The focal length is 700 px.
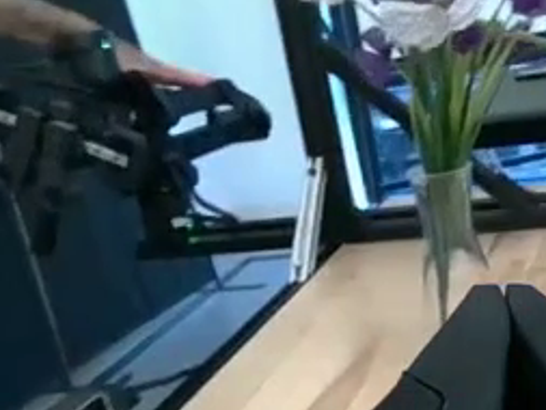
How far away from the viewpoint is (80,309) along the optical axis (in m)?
2.75

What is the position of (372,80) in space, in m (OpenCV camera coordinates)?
(0.111, -0.138, 0.776)

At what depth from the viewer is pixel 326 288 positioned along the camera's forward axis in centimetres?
71.3

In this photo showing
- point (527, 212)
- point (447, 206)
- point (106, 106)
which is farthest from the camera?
point (106, 106)

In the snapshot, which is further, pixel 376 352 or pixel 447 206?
pixel 376 352

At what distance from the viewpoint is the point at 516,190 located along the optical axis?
0.76 m

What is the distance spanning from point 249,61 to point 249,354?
3.13m

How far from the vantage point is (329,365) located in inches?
21.75

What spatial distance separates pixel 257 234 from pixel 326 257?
135mm

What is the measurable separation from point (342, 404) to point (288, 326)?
15.7 centimetres

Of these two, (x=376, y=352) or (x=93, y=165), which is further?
(x=93, y=165)

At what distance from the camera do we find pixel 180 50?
3.42 m

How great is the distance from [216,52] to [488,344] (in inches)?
140.18

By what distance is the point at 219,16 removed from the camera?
3.52 meters

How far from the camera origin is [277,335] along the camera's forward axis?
63.3cm

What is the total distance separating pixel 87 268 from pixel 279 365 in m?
2.30

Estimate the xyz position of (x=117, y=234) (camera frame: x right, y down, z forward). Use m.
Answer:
(-0.571, 0.111, 2.915)

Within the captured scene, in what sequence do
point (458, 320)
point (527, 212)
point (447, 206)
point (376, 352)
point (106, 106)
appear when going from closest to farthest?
point (458, 320), point (447, 206), point (376, 352), point (527, 212), point (106, 106)

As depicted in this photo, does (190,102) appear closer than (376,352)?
No

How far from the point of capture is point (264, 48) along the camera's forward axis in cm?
363.6

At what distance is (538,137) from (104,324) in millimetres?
2108

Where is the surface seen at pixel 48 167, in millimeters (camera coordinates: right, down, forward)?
(-236, -42, 844)

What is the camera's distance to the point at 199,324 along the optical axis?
9.748 ft
